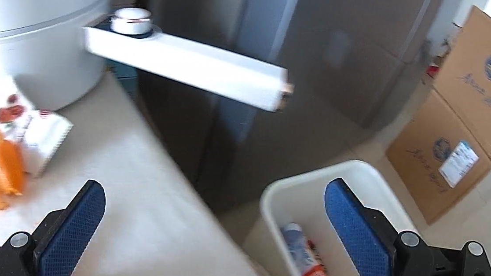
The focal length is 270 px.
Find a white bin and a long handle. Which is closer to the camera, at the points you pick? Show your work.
White bin: pixel (295, 198), depth ≈ 37.3 cm
Long handle: pixel (251, 81), depth ≈ 23.8 cm
Depths: 23.8 < 37.3
Closer: long handle
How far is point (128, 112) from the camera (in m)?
0.309
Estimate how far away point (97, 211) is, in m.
0.096
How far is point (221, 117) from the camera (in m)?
0.396
